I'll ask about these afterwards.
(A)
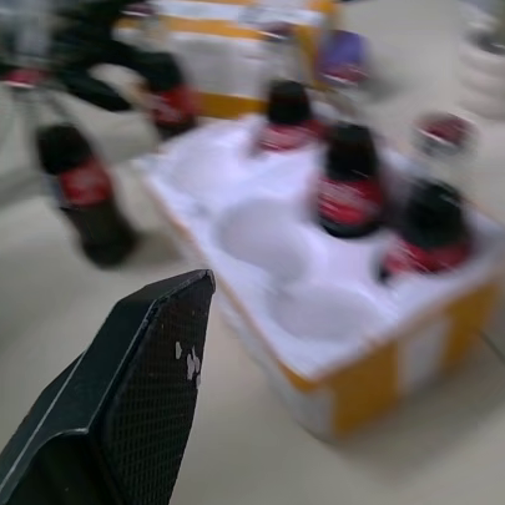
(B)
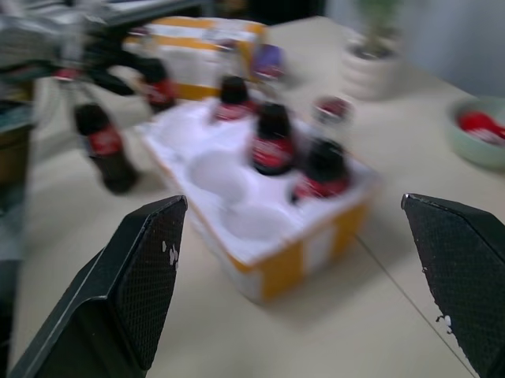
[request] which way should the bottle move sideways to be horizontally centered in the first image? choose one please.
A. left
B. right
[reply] B.
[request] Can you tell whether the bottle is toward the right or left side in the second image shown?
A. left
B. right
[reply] A.
